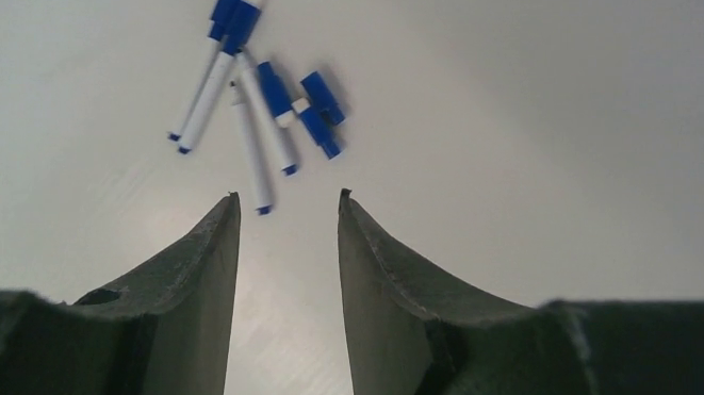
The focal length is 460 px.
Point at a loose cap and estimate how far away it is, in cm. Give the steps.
Pixel: (322, 96)
Opposite edges: (308, 75), (337, 124)
Apparent span = √((337 − 308)² + (124 − 75)²) = 57 px
True span ≈ 3.4 cm
Distance from the camera = focal length × true span / apparent span = 460 × 3.4 / 57 = 27.4 cm
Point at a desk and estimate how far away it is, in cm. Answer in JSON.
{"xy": [541, 46], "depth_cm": 25.4}
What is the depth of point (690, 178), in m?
0.239
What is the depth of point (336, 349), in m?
0.288
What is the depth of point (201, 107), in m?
0.296
